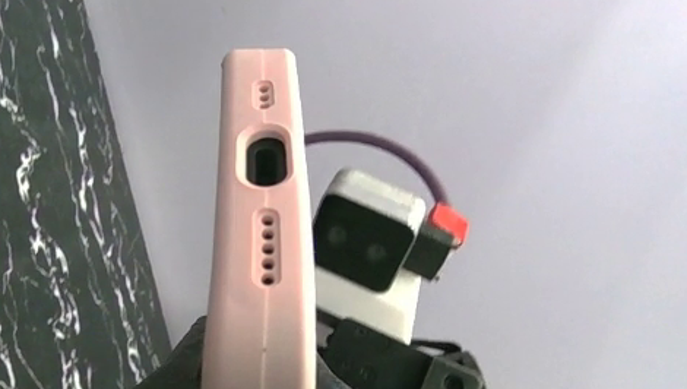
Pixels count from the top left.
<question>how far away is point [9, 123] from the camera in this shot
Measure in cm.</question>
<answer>Roughly 49.4 cm</answer>
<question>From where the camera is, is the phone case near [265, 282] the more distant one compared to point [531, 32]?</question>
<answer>No</answer>
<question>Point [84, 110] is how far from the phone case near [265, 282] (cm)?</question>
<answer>Roughly 64.0 cm</answer>
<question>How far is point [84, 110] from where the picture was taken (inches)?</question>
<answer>Roughly 25.8 in</answer>
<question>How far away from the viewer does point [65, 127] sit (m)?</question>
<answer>Roughly 0.594 m</answer>
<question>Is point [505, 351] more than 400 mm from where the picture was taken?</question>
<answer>Yes</answer>
